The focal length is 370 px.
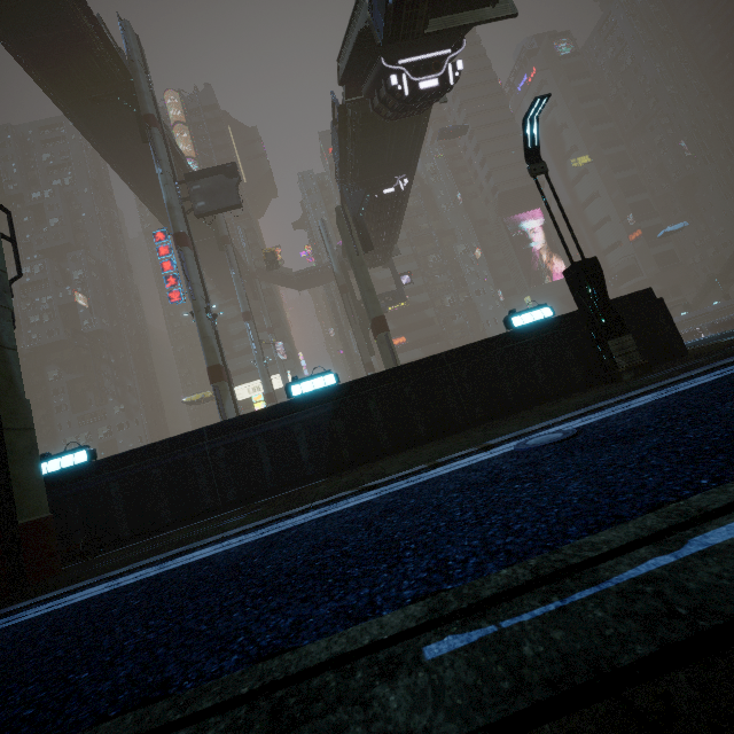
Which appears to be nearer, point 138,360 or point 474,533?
point 474,533

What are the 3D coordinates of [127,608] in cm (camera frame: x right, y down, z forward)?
(-205, 206, 314)

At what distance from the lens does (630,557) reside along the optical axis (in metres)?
1.49

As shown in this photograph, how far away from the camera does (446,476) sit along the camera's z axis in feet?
14.0

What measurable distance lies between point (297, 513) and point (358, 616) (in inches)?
143

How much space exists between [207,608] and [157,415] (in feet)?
250

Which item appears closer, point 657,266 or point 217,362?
point 217,362

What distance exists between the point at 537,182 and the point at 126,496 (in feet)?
40.3

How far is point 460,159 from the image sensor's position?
243 ft

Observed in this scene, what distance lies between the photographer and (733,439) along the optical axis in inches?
95.9

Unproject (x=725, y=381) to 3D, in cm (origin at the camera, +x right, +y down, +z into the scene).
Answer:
(439, 18, 450)

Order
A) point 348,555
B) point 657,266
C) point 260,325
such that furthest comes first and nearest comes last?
point 657,266 → point 260,325 → point 348,555

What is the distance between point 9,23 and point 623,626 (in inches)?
1416

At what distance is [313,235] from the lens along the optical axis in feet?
222

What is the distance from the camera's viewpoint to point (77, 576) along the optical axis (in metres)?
5.93

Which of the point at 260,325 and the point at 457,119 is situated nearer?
the point at 260,325

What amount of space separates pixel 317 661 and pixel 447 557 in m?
0.88

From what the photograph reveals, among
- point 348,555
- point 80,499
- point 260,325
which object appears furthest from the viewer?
point 260,325

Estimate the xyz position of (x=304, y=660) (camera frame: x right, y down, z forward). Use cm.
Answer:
(-26, 122, 152)

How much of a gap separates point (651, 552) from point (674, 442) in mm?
1773

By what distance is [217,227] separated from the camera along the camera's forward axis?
1610 inches

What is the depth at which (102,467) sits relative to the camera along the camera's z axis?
27.3 feet

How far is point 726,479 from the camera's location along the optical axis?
1.90m
